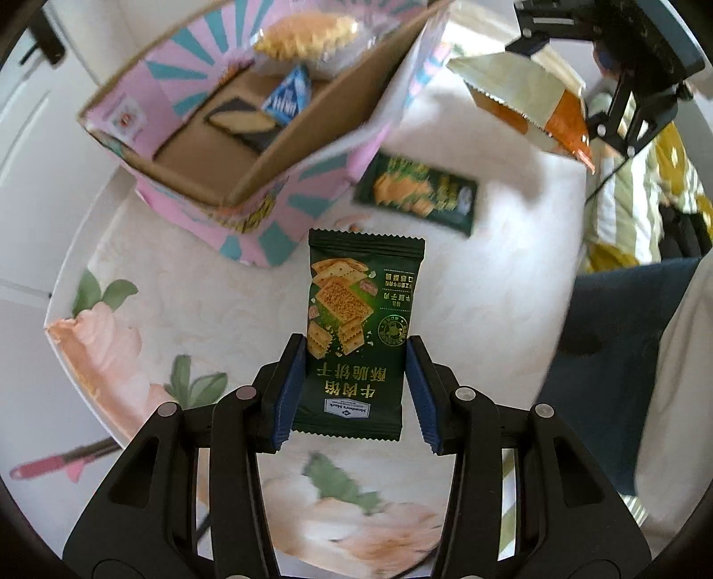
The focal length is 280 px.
Must the box at column 248, row 204 go left or right to be in the horizontal centre of the picture?
right
As seen in the frame, should the green packet at column 365, row 276 be carried up or down to reach the bread packet at column 508, row 85?
up
To end up at the green packet at column 365, row 276, should the bread packet at column 508, row 85 be nudged left or right?
left
Is the green packet at column 365, row 276 narrow enough to fit between the fingers when they open to 6.9 cm?
yep
in the photo, does the box at column 248, row 204 have to go down or up to get to the bread packet at column 508, row 85?
up
